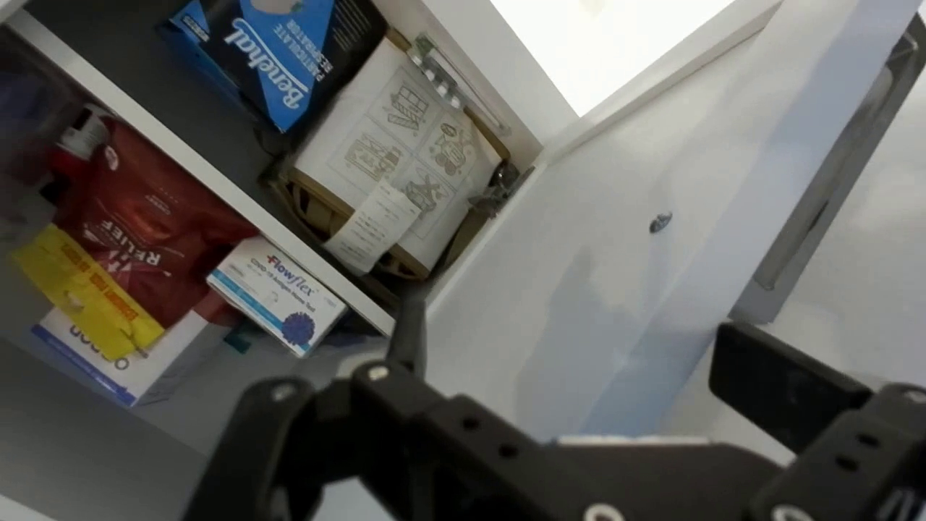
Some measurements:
> If the package near column 411, row 145 is nudged a bit to the right in the camera view, does the horizontal gap between it and the red pouch near column 145, row 225 shrink?
A. yes
B. no
B
> If the photo is trimmed a little at a time from the top, which of the package near column 411, row 145 or the red pouch near column 145, row 225 gets cut off first?
A. the red pouch
B. the package
B
> Sweeping a vertical line from the image's left edge toward its right, would it reach the red pouch near column 145, row 225 before the package near column 411, row 145?
A. yes
B. no
A
